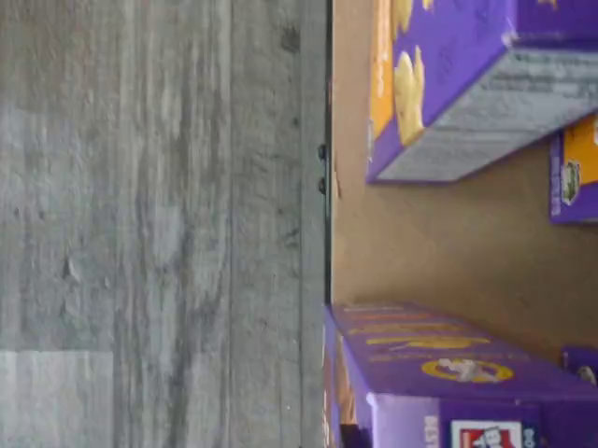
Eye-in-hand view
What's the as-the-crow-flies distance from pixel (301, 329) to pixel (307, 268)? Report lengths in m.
About 0.042 meters

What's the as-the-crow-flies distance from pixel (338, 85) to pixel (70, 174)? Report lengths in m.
About 0.189 meters

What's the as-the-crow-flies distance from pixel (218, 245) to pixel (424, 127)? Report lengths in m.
About 0.220 meters

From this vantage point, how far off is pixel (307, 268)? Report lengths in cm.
About 38.2 centimeters

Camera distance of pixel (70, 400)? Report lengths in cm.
About 36.8 centimeters

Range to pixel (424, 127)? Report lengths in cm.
About 18.8 centimeters

